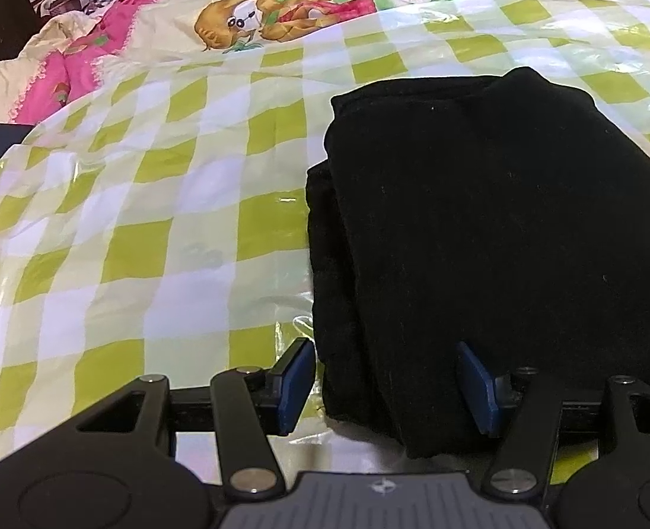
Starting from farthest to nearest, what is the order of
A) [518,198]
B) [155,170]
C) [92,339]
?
1. [155,170]
2. [92,339]
3. [518,198]

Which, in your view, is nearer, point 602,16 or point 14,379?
point 14,379

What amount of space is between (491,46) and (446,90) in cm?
22.4

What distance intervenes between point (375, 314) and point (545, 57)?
1.238ft

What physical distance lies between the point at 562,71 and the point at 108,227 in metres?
0.45

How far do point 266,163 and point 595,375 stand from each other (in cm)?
28.0

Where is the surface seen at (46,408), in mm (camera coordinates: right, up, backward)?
(-188, -96, -240)

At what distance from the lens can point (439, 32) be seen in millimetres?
483

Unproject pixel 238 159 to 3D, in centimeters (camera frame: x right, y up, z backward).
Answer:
(-7.4, 8.7, -36.0)

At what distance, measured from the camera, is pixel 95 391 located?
242 millimetres

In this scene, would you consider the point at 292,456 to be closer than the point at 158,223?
Yes

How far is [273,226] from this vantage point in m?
0.30

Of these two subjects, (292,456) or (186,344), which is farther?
(186,344)

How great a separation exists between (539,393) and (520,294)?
8.8 cm

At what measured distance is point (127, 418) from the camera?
88mm

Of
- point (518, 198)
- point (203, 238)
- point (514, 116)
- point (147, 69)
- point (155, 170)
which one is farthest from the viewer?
point (147, 69)

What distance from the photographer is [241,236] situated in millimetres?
302

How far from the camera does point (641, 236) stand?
0.18 m

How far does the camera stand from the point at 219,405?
8.8cm

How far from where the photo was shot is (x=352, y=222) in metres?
0.20

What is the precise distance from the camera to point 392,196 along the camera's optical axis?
0.21 meters

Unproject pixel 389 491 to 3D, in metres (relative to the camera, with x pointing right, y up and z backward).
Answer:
(0.009, -0.034, -0.060)

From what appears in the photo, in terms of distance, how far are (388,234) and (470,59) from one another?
31.9 centimetres
